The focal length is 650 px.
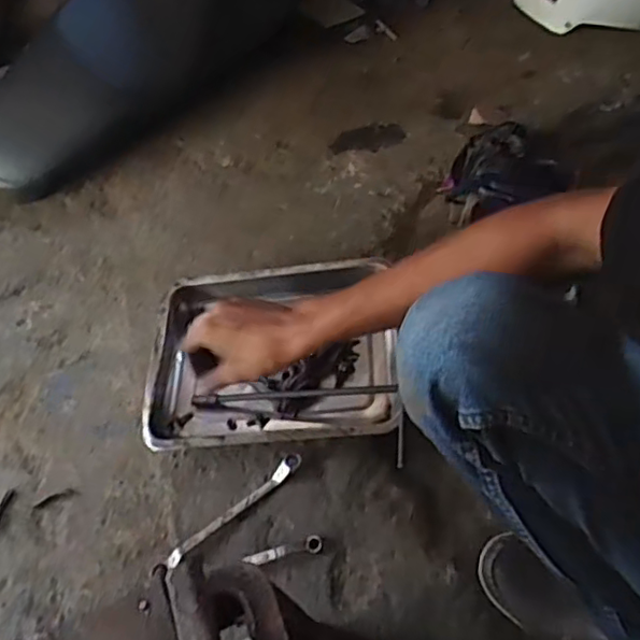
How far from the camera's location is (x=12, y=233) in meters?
1.168

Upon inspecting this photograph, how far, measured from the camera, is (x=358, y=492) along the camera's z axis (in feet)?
2.618

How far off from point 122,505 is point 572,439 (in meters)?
0.635

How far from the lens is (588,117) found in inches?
42.32

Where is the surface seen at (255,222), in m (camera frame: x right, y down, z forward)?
(-0.106, -0.163, 1.062)

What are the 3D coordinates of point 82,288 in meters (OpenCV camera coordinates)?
(-0.395, -0.054, 1.089)

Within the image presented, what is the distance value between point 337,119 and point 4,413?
0.838 meters

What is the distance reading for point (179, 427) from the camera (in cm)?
89.5

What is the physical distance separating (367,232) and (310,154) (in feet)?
0.771

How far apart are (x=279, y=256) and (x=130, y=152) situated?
0.490 meters

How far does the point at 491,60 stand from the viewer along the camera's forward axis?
1217 millimetres

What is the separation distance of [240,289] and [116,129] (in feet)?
1.855

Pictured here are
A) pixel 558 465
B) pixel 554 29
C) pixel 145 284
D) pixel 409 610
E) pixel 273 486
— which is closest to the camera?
pixel 558 465

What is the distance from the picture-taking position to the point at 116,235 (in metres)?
1.148

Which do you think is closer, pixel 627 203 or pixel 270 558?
pixel 627 203

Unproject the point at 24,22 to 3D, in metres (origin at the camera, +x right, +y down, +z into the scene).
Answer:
(-0.674, -0.680, 1.453)

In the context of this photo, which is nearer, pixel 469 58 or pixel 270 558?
pixel 270 558

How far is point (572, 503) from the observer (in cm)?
42.2

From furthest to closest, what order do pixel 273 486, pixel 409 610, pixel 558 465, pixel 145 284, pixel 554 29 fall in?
pixel 554 29
pixel 145 284
pixel 273 486
pixel 409 610
pixel 558 465

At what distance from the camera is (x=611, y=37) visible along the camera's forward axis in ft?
3.795

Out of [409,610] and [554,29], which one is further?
[554,29]

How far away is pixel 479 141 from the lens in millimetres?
1058

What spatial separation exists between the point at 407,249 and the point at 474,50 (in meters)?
0.510
